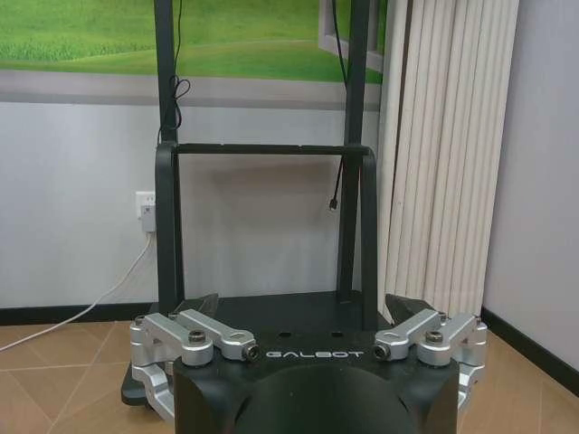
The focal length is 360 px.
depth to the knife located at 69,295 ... Knife not visible.
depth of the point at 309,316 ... 1.070 meters.
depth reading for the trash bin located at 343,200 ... No trash bin in this image.
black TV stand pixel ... 261,225
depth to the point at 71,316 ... 1.144 meters.
